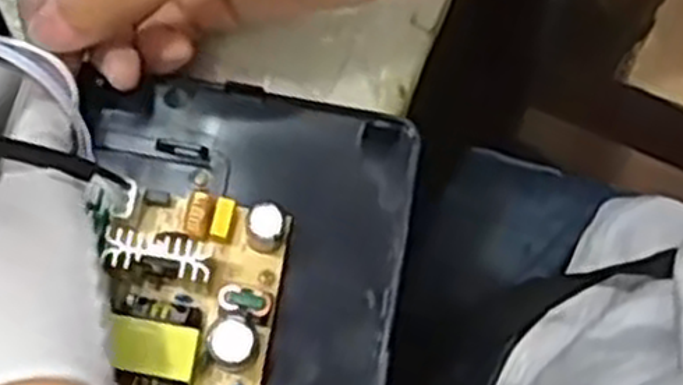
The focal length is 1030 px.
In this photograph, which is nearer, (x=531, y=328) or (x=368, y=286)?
(x=368, y=286)

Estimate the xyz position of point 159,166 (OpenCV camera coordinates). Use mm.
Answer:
(-65, -9, 363)

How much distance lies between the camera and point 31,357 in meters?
0.25

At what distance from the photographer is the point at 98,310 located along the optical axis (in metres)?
0.28

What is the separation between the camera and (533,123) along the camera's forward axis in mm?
974

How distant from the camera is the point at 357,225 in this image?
36.2cm

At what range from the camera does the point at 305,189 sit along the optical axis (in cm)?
36.3

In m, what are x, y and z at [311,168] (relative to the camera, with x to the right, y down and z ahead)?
(-0.011, -0.009, 0.365)

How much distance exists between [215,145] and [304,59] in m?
0.05

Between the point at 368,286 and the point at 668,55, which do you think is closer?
the point at 368,286

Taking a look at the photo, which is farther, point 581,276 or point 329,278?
point 581,276

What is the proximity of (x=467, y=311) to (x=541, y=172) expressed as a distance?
11.0 centimetres

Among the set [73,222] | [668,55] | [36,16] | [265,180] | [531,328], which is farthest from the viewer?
[531,328]

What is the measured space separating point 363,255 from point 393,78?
0.239 ft

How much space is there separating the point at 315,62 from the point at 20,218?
0.479 feet

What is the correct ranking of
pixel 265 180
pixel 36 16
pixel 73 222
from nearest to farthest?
pixel 73 222 → pixel 36 16 → pixel 265 180

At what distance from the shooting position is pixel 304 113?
369 millimetres

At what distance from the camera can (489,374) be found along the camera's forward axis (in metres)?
0.54

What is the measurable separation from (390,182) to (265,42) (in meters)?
0.07

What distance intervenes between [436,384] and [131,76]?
29.2 cm

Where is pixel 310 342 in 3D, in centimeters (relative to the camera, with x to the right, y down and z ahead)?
(-1.1, 5.1, 35.0)

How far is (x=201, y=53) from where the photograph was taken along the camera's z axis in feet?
1.25

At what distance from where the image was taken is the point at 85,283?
278 millimetres
